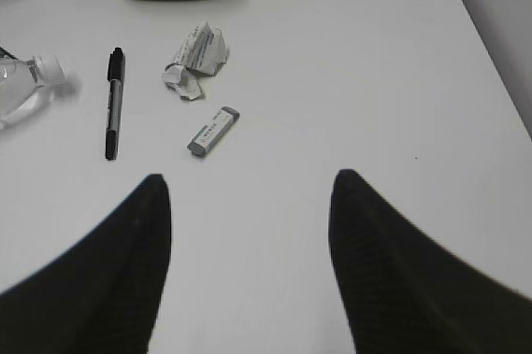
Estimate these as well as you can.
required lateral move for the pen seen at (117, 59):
left
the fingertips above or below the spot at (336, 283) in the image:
above
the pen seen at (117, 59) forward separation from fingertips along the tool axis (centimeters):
36
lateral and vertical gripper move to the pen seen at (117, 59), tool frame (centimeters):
left by 13 and down by 7
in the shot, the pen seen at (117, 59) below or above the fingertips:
above
